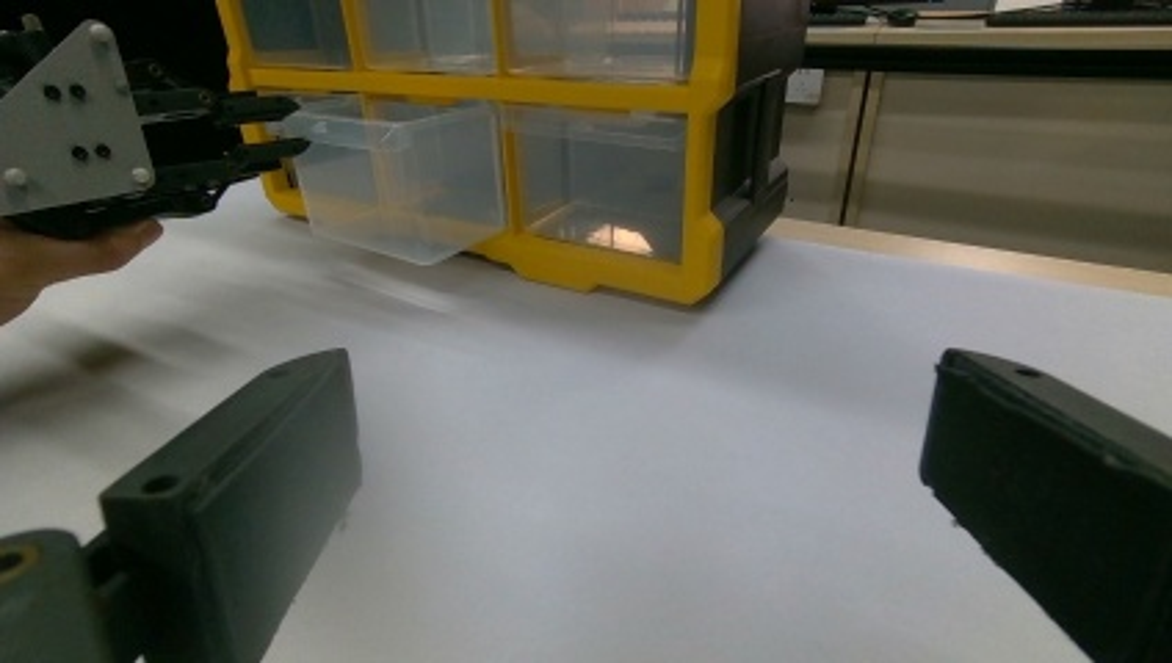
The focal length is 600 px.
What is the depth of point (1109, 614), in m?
0.064
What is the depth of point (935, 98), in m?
1.142
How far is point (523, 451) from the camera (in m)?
0.244
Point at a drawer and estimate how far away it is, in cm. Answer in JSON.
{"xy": [402, 178], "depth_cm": 30.8}
